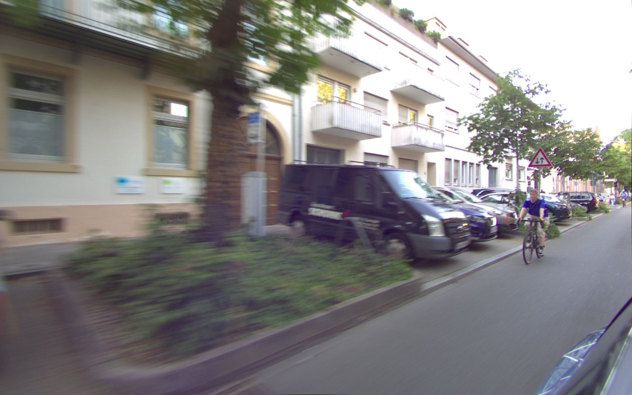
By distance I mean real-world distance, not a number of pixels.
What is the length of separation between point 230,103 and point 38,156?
6278mm

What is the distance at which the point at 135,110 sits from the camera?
8371mm

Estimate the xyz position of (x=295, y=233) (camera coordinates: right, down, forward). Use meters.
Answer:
(-0.36, 0.85, 7.27)

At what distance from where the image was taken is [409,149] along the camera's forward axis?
17.8 m

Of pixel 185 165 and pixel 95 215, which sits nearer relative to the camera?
pixel 95 215

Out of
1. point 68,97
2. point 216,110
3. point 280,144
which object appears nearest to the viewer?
point 216,110

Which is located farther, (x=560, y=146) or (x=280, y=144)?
(x=560, y=146)

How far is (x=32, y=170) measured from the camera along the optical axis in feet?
22.8

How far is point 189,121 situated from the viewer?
9282mm

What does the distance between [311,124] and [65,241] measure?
27.6 ft

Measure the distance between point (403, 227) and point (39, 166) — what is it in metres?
7.75

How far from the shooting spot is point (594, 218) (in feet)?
60.8

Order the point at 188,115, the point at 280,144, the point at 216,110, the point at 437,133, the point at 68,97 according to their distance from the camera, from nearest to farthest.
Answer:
the point at 216,110, the point at 68,97, the point at 188,115, the point at 280,144, the point at 437,133

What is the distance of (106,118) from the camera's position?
7.91m

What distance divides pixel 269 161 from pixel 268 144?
1.41 m

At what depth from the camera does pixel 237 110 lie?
143 inches

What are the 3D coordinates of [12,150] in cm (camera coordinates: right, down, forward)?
(-635, -88, 693)

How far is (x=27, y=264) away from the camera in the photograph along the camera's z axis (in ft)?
18.0

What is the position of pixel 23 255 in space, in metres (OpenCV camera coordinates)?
(-5.25, 1.09, 5.96)

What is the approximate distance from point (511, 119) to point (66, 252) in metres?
13.4

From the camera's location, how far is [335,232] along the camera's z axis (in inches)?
300

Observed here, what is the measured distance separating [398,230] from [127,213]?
6537mm

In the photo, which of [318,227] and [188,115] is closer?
[318,227]
